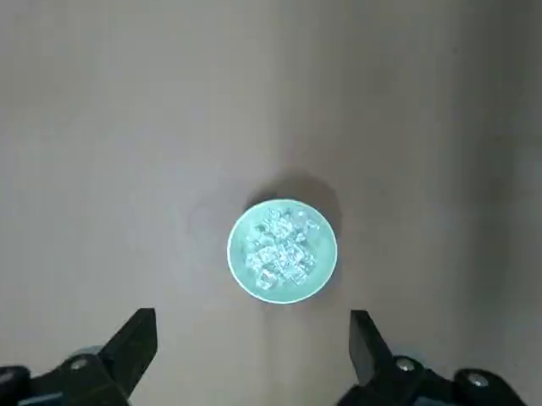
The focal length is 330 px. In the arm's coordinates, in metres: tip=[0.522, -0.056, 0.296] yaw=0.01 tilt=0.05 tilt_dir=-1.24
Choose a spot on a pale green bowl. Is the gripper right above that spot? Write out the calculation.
Pale green bowl: at (323, 241)
Spot straight below the gripper: (266, 211)
Error right in the picture ≈ 0.073 m
Error up in the picture ≈ -0.039 m
Picture right, in the arm's axes = (cos(yaw), sin(yaw)) = (cos(0.01), sin(0.01)) = (1.000, 0.010)
Picture up, in the arm's axes = (-sin(yaw), cos(yaw)) = (-0.010, 1.000)
Move = error right * picture right + error up * picture up = 0.073 * (1.000, 0.010) + (-0.039) * (-0.010, 1.000) = (0.073, -0.038) m
Target = tip + move = (0.522, -0.056) + (0.073, -0.038) = (0.595, -0.094) m
Length of the move = sqrt(0.073^2 + (-0.038)^2) = 0.082 m
Lined up (within 0.02 m)? 0.082 >= 0.02, so no
